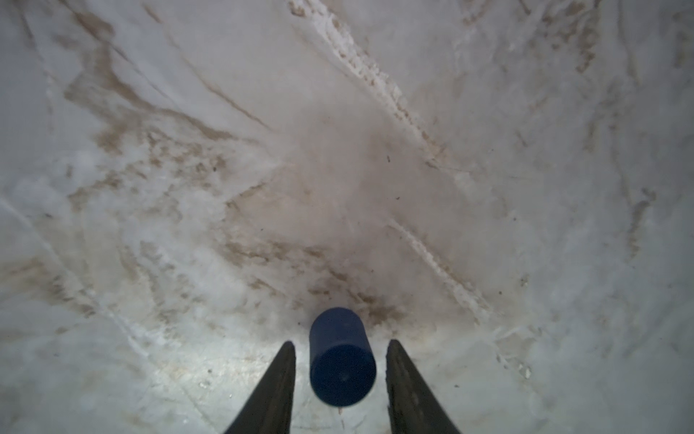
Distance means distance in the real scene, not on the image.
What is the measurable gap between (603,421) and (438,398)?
0.100 m

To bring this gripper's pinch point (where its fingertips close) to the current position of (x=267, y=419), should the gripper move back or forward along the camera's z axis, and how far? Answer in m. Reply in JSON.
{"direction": "back", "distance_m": 0.033}

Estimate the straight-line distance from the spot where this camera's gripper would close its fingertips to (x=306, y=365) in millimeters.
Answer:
27

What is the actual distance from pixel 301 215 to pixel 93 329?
0.095m

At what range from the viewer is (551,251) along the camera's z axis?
4.77 inches

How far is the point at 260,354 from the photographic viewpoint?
0.356 feet

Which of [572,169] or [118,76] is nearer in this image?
[118,76]

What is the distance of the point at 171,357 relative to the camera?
10.4 cm

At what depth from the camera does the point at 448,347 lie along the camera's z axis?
4.69 inches

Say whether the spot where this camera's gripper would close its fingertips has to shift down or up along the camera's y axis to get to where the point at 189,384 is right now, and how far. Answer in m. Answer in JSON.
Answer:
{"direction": "down", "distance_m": 0.019}

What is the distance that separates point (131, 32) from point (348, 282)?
12.6 cm

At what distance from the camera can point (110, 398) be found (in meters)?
0.103

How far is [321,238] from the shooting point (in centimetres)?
10.7

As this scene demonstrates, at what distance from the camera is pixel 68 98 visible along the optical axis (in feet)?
0.299

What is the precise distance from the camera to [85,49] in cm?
9.0

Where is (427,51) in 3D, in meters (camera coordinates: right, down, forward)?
(0.037, -0.066, 0.105)

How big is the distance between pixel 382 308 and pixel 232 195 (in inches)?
3.20

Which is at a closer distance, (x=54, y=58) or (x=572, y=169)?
(x=54, y=58)

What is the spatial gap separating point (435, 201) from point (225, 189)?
9.2cm

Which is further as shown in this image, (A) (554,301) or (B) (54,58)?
(A) (554,301)

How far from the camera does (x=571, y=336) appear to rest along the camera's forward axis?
127mm

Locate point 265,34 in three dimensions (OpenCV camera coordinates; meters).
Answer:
(-0.030, -0.067, 0.097)

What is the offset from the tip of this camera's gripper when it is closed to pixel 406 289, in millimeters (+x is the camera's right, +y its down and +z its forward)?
(31, -18, 19)

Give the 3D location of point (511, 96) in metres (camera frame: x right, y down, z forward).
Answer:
(0.078, -0.051, 0.112)
